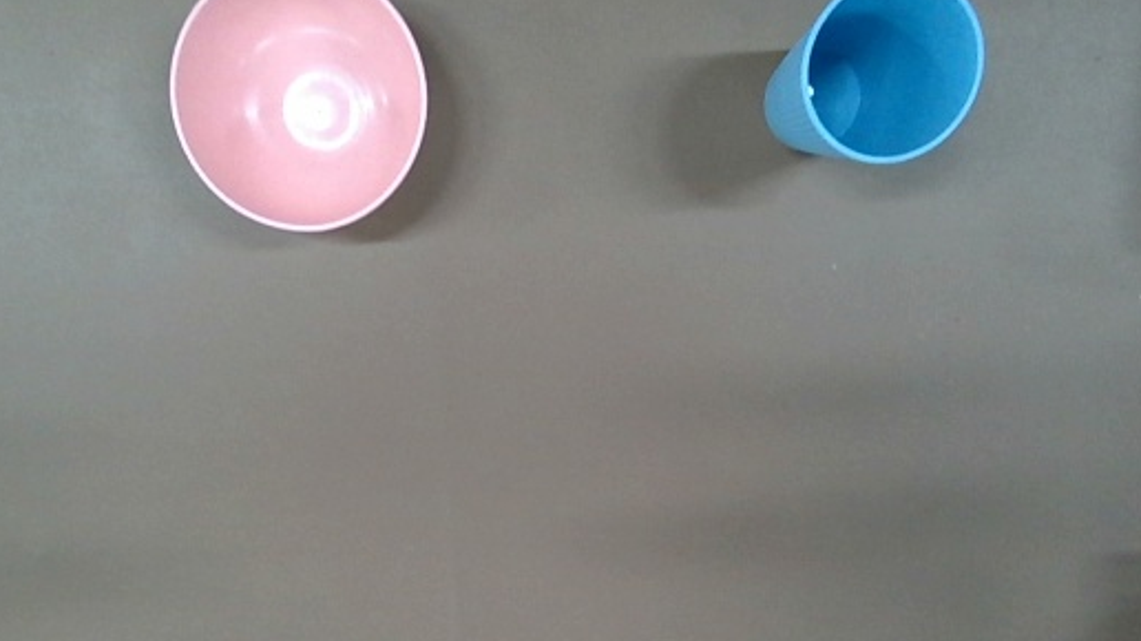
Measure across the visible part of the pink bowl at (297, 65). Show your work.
Real span ≈ 13.5 cm
Opposite edges: (171, 93), (425, 93)
Span in the image = 425 − 171 = 254 px
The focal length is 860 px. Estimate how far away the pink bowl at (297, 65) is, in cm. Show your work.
Distance from the camera = focal length × real span / span in the image = 860 × 13.5 / 254 = 45.7 cm
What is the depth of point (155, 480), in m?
0.557
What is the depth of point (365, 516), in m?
0.559
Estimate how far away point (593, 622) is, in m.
0.576
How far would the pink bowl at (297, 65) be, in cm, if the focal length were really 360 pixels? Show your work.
Distance from the camera = focal length × real span / span in the image = 360 × 13.5 / 254 = 19.1 cm
